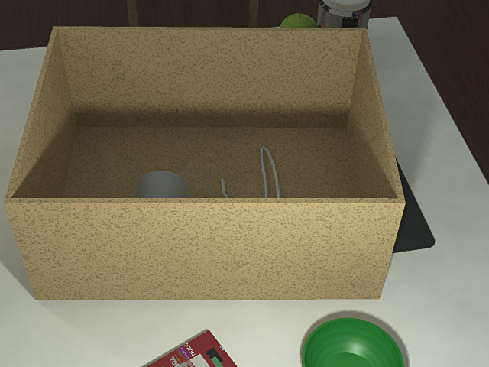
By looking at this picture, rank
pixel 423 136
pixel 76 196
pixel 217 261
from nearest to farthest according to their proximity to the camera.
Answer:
pixel 217 261 → pixel 76 196 → pixel 423 136

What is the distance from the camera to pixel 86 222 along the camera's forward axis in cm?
74.4

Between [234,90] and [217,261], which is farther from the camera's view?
[234,90]

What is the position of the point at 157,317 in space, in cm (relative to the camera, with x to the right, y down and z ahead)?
(-10.0, 15.4, 83.3)

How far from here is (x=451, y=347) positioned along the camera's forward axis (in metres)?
0.813

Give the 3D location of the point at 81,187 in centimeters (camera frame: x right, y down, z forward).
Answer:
(-21.6, 0.6, 96.2)

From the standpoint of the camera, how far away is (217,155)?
3.305 feet

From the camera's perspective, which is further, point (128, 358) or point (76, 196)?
point (76, 196)

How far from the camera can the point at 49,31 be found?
2329 millimetres

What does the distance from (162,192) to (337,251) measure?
0.744 feet

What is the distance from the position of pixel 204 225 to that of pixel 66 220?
0.459 feet

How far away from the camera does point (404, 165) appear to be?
1.008 meters

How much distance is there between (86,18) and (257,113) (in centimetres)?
152.0

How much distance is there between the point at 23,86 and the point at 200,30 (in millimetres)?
341

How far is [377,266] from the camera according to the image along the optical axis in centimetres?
80.6

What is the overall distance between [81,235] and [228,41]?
1.091 ft

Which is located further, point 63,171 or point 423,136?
point 423,136

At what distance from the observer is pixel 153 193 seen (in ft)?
2.864

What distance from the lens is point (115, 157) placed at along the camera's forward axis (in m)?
1.001

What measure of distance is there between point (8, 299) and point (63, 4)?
177.9 cm

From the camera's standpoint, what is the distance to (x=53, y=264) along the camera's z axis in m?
0.794

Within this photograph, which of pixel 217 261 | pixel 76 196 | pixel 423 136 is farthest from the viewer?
pixel 423 136

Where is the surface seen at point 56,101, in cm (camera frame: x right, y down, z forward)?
(-23.7, -10.4, 91.8)
